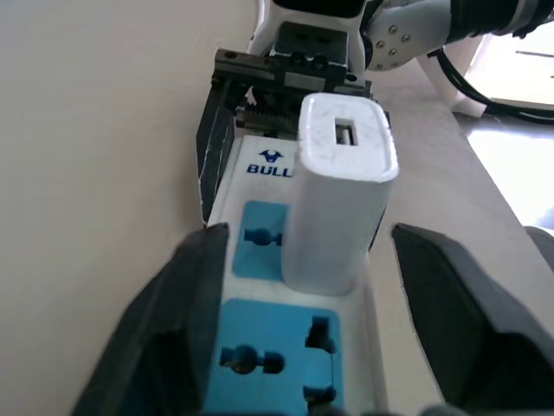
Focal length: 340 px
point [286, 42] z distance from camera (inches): 6.1
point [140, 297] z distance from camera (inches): 2.8
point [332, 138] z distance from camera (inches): 3.3
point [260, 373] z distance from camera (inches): 3.4
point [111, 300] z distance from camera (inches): 5.2
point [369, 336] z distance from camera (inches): 3.8
